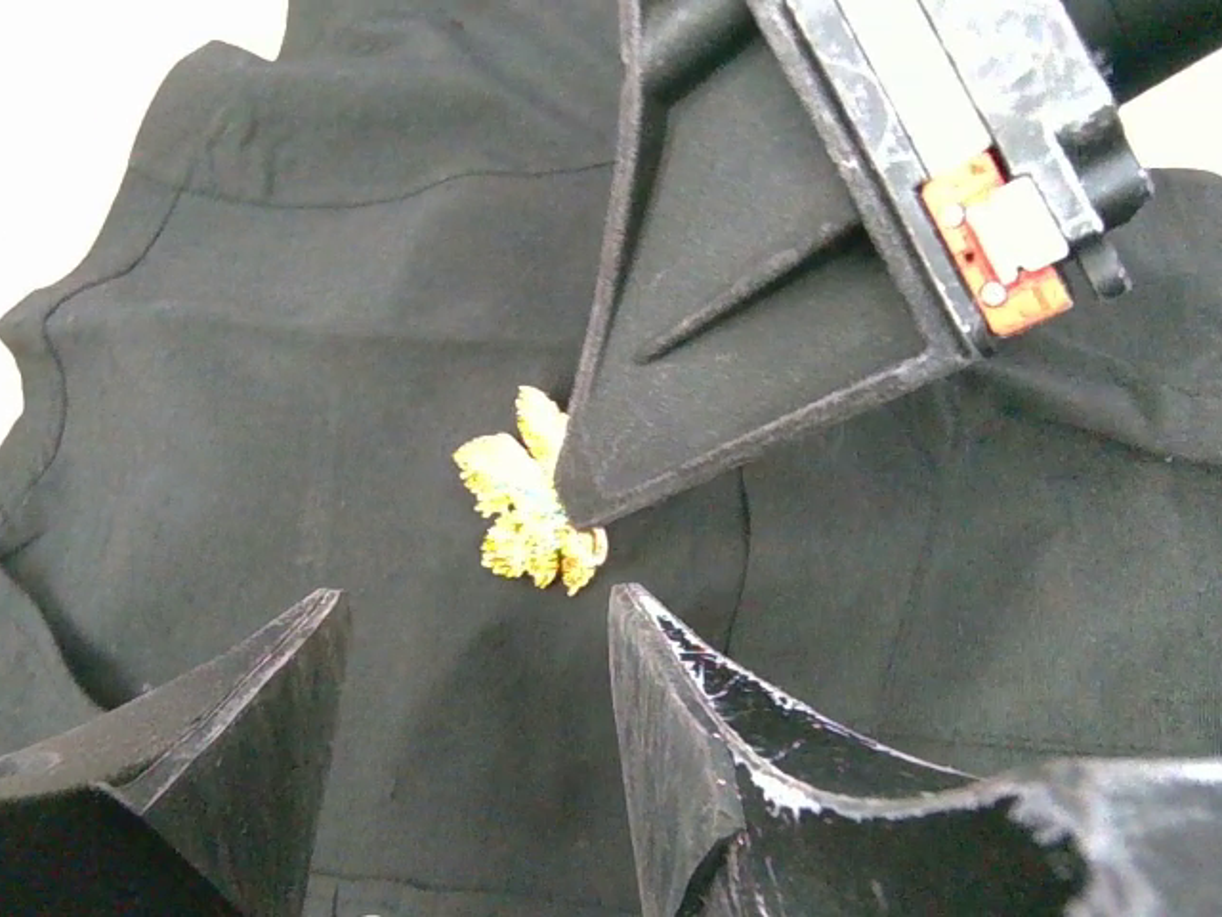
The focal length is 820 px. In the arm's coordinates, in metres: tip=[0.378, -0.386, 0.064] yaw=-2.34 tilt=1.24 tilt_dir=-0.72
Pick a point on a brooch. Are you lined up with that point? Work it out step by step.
Brooch: pixel (526, 512)
Where the gripper would land if it went straight down: (509, 643)
Offset right in the picture ≈ 0.005 m
Offset up in the picture ≈ 0.027 m
Picture right, in the arm's axes = (cos(yaw), sin(yaw)) = (cos(-2.34), sin(-2.34)) = (-0.696, -0.718)
Picture up, in the arm's axes = (-sin(yaw), cos(yaw)) = (0.718, -0.696)
Move = offset right × picture right + offset up × picture up = 0.005 × (-0.696, -0.718) + 0.027 × (0.718, -0.696) = (0.016, -0.022) m
Goal = tip + move = (0.378, -0.386) + (0.016, -0.022) = (0.394, -0.408) m
Distance to move = √(0.016² + (-0.022)²) = 0.027 m
Lined up (within 0.02 m)? 0.027 ≥ 0.02, so no
